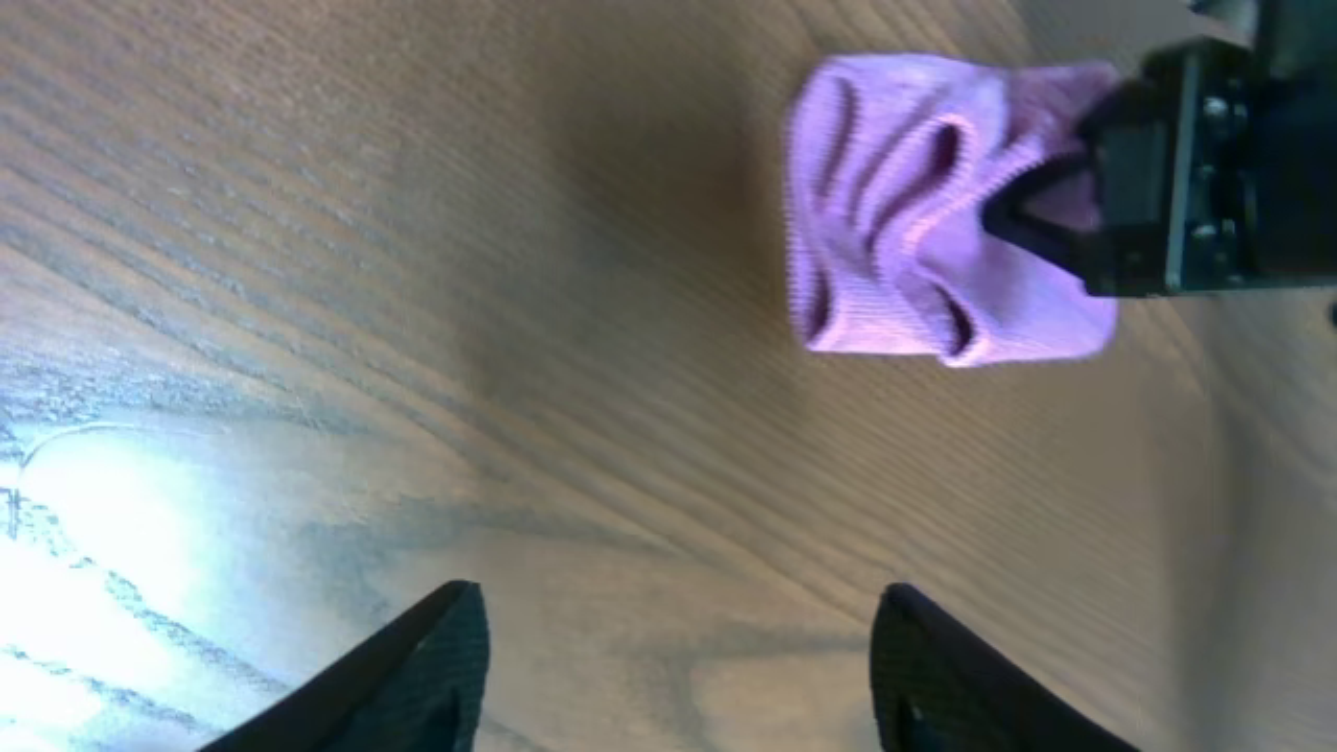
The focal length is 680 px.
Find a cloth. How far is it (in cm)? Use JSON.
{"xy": [922, 128], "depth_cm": 23.8}
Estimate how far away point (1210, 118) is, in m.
0.175
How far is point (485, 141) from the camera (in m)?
0.200
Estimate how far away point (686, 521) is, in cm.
23.5
